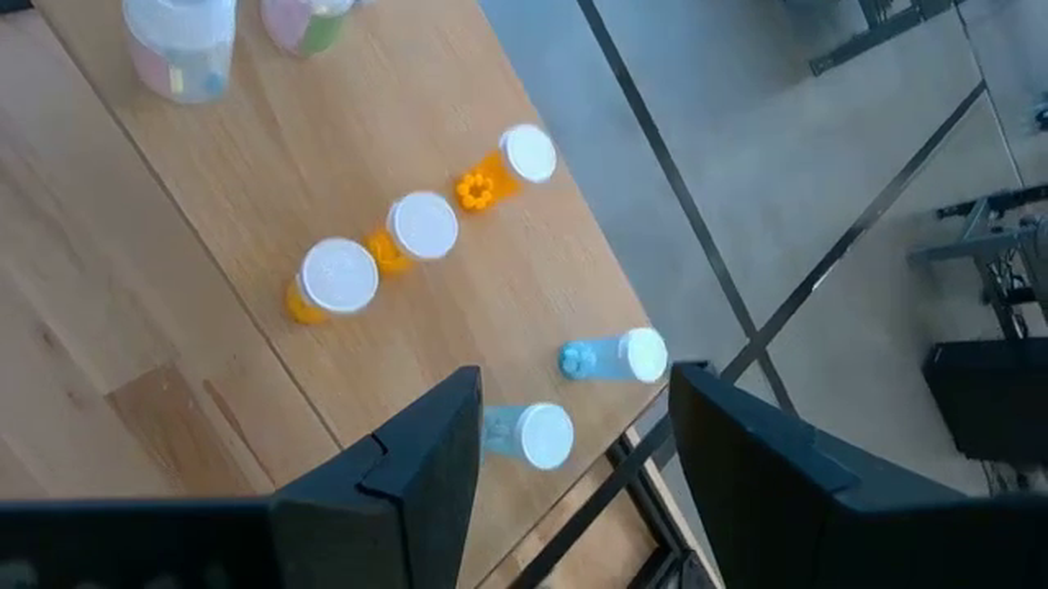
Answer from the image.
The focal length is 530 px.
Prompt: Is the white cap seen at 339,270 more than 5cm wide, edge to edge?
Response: no

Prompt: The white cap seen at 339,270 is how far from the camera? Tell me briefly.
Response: The depth of the white cap seen at 339,270 is 18.5cm.

